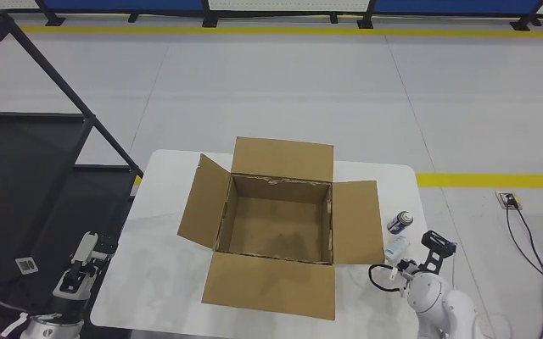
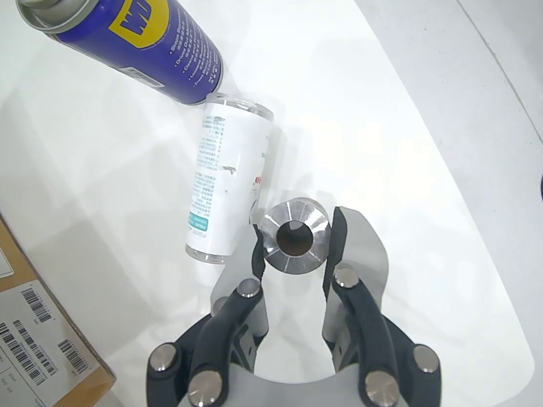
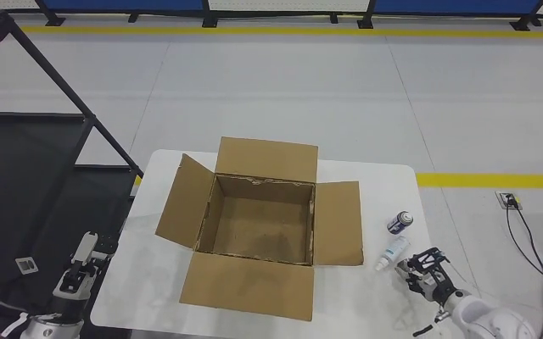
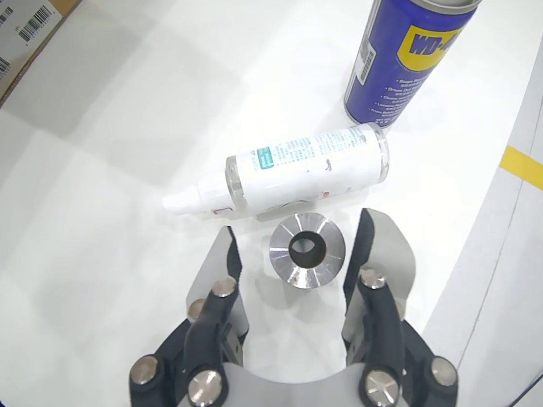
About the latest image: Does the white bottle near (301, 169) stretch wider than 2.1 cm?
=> yep
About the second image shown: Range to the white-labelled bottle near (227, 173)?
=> The white-labelled bottle near (227, 173) sits about 12.4 cm away.
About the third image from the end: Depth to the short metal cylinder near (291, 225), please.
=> About 11.5 cm.
